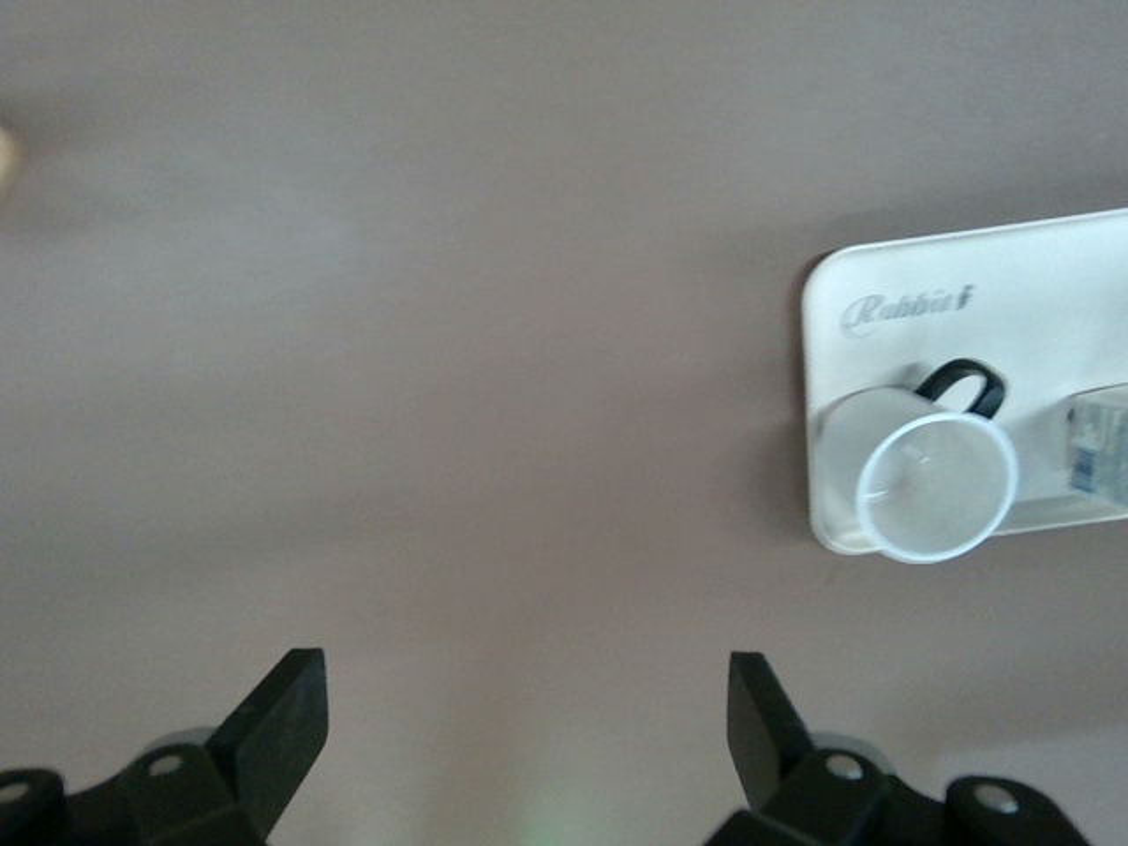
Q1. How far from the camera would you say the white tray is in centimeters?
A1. Approx. 45.9 cm

